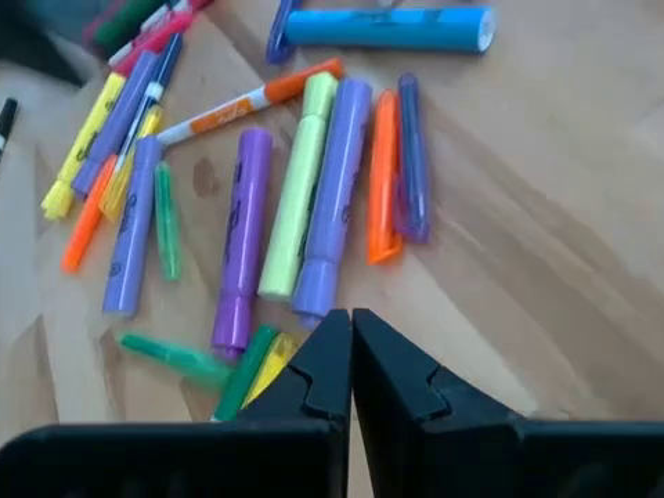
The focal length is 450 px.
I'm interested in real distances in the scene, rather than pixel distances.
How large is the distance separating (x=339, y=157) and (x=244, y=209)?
0.181ft

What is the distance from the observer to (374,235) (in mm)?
193

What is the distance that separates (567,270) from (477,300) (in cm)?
3.3

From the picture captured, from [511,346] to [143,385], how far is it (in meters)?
0.184

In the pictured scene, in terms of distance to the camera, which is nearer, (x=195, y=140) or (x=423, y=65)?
(x=423, y=65)

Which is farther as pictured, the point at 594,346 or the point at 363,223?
the point at 363,223

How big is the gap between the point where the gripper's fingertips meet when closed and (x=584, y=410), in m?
0.090

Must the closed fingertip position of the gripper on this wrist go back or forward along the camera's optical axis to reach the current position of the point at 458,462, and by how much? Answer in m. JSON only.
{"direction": "back", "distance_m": 0.062}

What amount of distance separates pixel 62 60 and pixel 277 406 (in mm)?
243

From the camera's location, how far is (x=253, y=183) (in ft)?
0.756

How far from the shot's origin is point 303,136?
0.224 metres

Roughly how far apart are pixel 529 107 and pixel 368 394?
15.7 centimetres

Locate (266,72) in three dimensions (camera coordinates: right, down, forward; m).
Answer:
(-0.041, -0.110, 0.279)

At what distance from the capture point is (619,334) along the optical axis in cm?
15.0

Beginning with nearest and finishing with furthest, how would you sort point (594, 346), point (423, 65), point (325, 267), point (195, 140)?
point (594, 346) < point (325, 267) < point (423, 65) < point (195, 140)

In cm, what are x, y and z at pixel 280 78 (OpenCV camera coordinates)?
(-3.2, -10.3, 27.1)

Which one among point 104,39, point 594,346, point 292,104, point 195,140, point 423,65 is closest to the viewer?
point 594,346

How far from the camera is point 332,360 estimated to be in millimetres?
76

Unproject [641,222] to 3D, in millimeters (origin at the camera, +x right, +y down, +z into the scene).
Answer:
(106, -9, 158)

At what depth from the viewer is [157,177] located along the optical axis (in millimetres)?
278

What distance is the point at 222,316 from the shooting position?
20.9cm

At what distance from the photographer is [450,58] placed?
0.218 m

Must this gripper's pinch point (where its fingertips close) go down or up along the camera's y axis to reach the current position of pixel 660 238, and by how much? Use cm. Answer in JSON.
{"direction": "up", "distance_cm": 2.2}

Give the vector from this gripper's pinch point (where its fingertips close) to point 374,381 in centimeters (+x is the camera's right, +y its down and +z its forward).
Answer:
(0.2, 0.4, -3.1)

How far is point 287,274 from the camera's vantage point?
0.200m

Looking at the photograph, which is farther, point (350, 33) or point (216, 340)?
point (350, 33)

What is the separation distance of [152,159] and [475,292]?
0.215 m
